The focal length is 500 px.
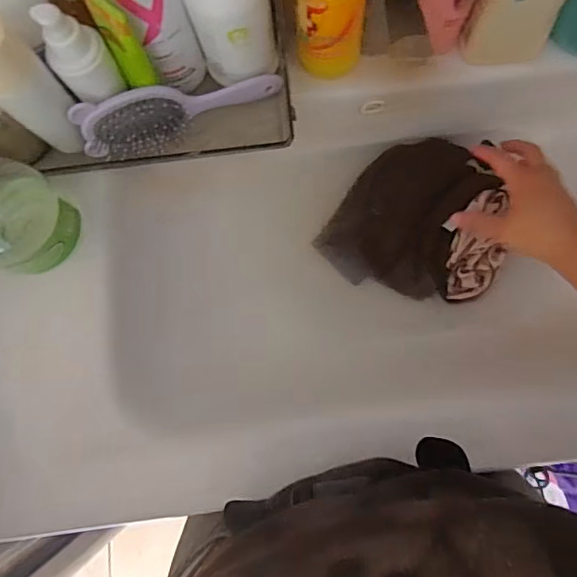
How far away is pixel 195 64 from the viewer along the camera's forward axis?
439 millimetres

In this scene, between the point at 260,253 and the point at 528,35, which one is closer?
the point at 528,35

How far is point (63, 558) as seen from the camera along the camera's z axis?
0.612 meters

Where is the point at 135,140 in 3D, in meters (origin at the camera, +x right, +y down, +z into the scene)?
(-0.132, -0.128, 0.424)

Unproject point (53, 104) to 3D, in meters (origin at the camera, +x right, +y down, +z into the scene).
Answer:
(-0.192, -0.151, 0.401)

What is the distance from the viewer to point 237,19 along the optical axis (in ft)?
1.218

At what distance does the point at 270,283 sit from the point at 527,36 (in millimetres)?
357

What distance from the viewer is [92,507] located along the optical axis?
48.5 centimetres

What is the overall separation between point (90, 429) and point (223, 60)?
356 millimetres

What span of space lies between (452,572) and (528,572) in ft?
0.099

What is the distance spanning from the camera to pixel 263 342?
0.547 m

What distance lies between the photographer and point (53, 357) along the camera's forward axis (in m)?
0.496

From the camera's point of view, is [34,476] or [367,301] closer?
[34,476]

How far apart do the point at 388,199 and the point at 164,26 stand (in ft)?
0.979

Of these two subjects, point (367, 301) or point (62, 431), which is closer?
point (62, 431)

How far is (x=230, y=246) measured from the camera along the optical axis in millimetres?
548

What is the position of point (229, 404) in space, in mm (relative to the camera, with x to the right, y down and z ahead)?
(-59, 112, 529)

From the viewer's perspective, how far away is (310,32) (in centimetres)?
40.1

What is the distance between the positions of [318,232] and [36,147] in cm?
29.6

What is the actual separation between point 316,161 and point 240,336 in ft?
0.678

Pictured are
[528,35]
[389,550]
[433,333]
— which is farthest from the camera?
[433,333]

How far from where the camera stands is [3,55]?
346 millimetres

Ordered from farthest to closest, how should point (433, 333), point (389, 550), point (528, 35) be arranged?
point (433, 333)
point (528, 35)
point (389, 550)
